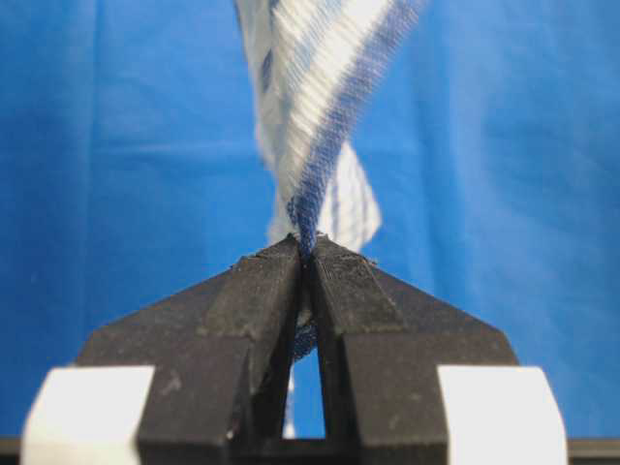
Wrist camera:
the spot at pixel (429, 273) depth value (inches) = 19.3
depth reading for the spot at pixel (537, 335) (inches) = 18.7
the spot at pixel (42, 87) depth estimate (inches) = 21.8
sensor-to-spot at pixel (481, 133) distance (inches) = 20.5
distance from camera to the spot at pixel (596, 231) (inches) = 19.4
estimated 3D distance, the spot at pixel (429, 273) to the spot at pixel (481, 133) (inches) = 5.1
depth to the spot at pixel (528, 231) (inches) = 19.5
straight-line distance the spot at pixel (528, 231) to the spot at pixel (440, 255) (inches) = 2.9
